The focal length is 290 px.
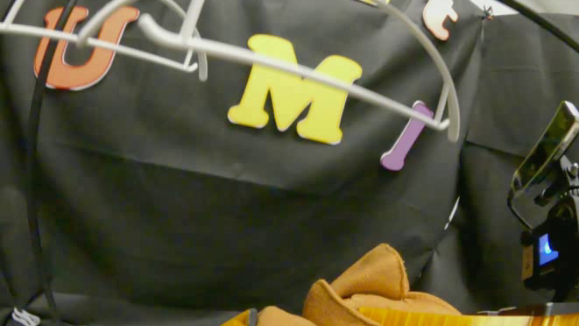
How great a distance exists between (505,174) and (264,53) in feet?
2.73

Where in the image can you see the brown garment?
(356,300)

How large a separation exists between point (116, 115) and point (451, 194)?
3.588ft

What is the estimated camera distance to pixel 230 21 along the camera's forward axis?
65.0cm

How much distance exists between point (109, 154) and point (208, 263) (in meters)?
0.44

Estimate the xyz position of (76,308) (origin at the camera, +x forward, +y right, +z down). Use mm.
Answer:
(640, -743, 560)

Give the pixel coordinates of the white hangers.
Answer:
(230, 35)

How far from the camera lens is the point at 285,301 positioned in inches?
32.73

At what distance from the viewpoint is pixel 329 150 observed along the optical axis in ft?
2.53

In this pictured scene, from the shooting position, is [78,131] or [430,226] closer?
[78,131]

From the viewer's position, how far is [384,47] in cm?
75.5

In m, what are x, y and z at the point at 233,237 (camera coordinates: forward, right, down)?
(0.728, -0.152, 0.232)

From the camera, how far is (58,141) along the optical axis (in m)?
0.55

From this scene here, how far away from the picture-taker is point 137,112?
611 mm

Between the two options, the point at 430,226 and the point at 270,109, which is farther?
the point at 430,226

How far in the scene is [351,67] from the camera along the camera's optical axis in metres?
0.75

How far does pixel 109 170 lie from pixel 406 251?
1.00 metres

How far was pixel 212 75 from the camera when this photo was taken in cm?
65.2
